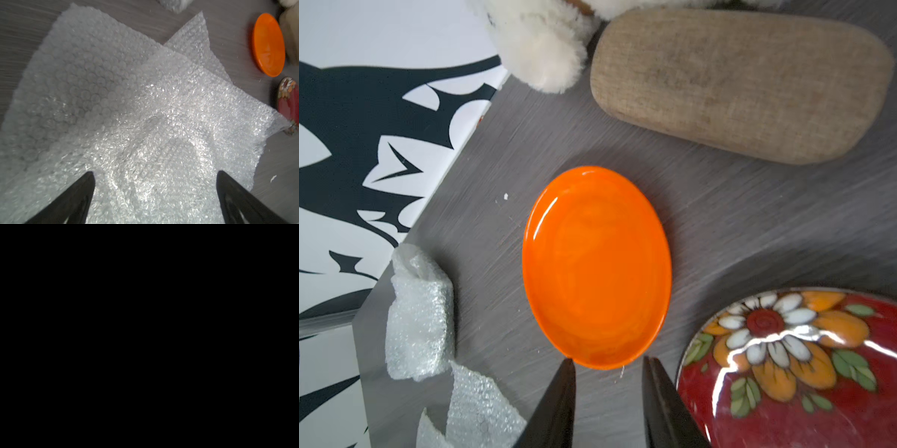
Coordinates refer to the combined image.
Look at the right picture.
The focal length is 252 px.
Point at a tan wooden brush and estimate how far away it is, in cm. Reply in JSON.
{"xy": [743, 86], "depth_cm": 12.9}
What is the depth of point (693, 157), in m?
0.178
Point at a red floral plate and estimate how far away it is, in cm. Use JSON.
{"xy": [851, 369], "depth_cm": 12.3}
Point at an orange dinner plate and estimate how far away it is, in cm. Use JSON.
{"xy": [597, 267], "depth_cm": 21.8}
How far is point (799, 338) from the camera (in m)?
0.134
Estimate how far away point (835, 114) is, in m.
0.110
